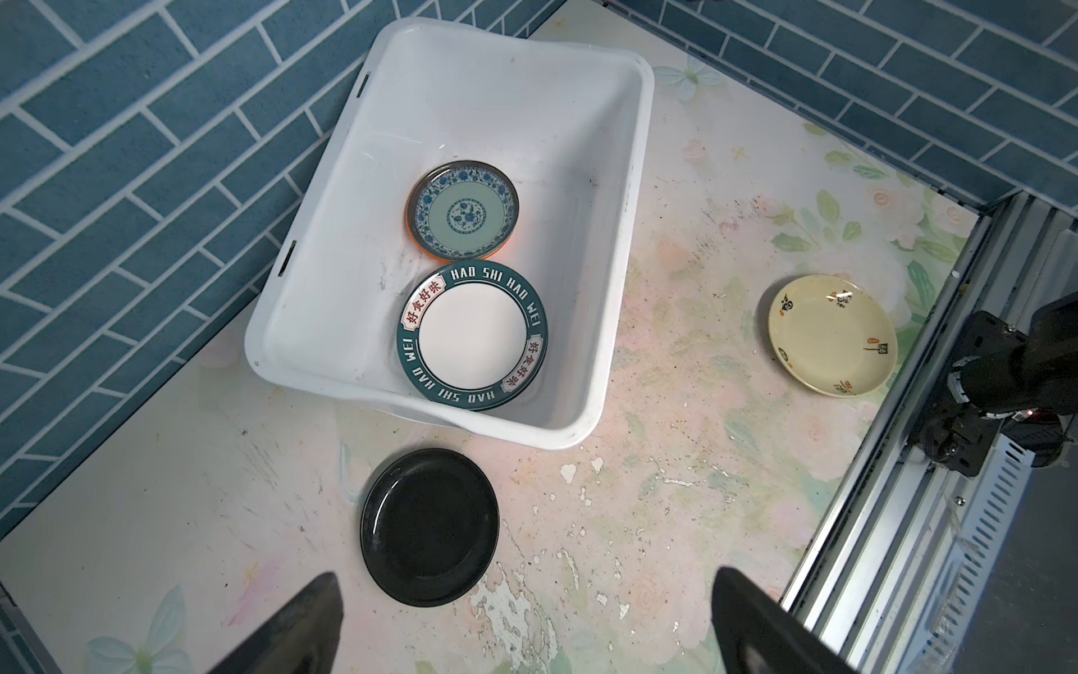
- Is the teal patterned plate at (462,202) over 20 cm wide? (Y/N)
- N
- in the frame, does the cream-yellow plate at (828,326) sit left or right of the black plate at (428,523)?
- right
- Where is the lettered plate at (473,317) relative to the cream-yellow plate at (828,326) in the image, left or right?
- left
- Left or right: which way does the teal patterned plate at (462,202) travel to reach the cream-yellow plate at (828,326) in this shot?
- right
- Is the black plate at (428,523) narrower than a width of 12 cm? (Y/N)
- N
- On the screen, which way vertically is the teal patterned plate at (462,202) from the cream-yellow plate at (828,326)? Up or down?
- up
